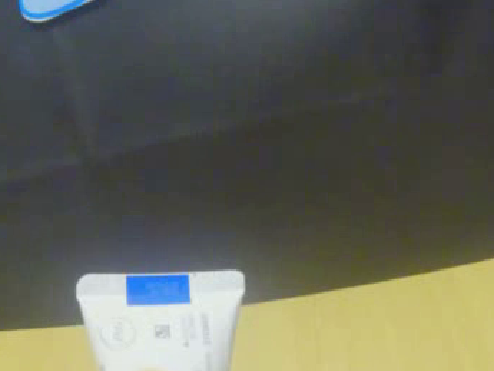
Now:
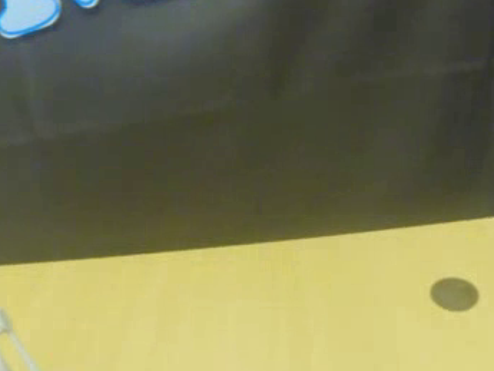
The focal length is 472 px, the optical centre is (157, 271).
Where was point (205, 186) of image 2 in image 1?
[335, 207]
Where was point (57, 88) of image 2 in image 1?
[118, 82]
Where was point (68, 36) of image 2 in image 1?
[123, 12]
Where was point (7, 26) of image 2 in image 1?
[34, 7]
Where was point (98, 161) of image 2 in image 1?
[183, 180]
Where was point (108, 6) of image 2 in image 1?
out of view
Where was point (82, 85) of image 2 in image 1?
[154, 76]
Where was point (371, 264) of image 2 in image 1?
out of view
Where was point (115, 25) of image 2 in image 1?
out of view
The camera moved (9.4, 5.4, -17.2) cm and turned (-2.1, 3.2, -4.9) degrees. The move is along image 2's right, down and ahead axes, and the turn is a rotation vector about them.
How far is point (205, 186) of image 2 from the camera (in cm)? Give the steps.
Same point in image 1: (335, 207)
Lens distortion: too large to triangulate
Depth by eye: about 62.1 cm
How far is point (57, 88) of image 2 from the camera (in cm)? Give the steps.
Same point in image 1: (118, 82)
Lens distortion: too large to triangulate
Depth by eye: about 59.9 cm
